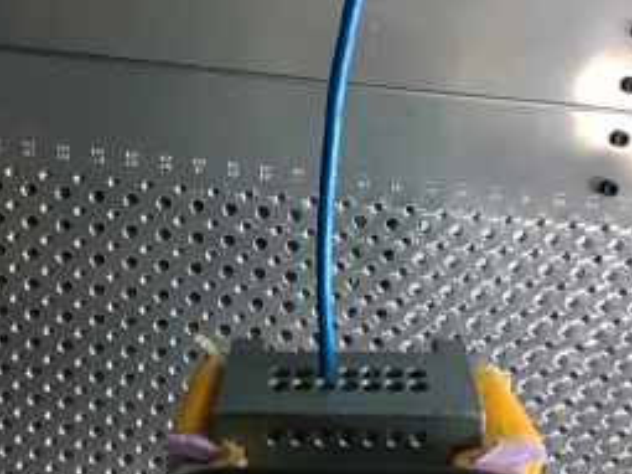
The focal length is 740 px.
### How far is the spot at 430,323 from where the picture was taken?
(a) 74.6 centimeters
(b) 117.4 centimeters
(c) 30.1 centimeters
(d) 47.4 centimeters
d

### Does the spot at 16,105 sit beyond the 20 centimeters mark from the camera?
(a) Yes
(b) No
a

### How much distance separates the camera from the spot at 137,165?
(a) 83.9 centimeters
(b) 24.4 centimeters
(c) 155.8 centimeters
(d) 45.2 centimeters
d

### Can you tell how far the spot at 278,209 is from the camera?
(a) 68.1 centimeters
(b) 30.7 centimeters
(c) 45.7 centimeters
c

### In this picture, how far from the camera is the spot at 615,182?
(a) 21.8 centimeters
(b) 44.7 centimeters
b

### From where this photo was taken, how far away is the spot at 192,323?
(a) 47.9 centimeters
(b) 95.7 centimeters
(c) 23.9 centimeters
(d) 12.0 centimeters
a

